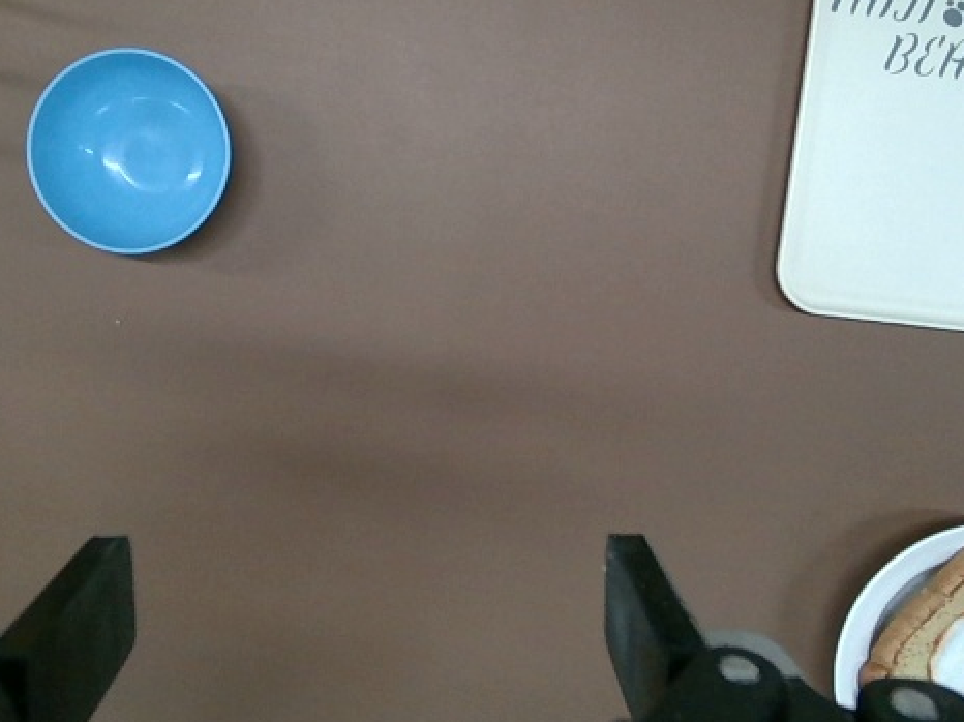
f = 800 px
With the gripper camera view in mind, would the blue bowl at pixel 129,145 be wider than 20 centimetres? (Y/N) N
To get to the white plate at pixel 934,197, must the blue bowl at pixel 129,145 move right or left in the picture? right
